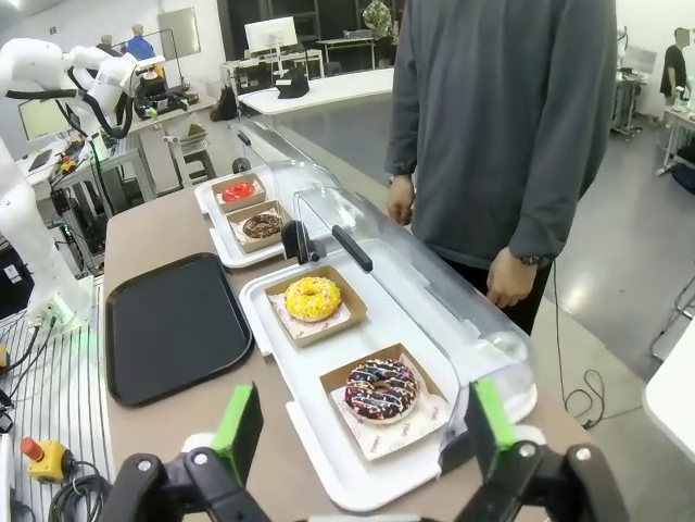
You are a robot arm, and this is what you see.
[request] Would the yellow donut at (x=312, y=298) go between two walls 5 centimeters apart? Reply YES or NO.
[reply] NO
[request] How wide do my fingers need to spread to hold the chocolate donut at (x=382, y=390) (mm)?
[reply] About 92 millimeters
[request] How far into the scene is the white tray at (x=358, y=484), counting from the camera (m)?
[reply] About 0.40 meters
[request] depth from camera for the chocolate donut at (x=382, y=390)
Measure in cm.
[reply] About 49 centimeters
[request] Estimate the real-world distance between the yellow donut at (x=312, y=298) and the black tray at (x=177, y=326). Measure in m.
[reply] About 0.26 meters
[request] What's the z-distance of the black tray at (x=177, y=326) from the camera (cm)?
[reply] About 65 centimeters
